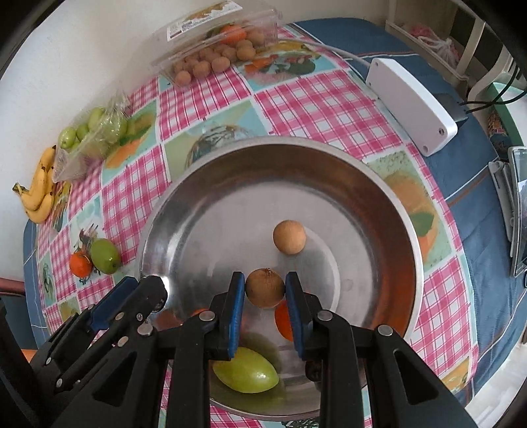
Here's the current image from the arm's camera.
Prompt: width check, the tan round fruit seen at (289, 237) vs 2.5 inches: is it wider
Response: Nope.

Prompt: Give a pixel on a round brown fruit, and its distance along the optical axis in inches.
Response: (264, 287), 4.7 inches

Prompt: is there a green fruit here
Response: Yep.

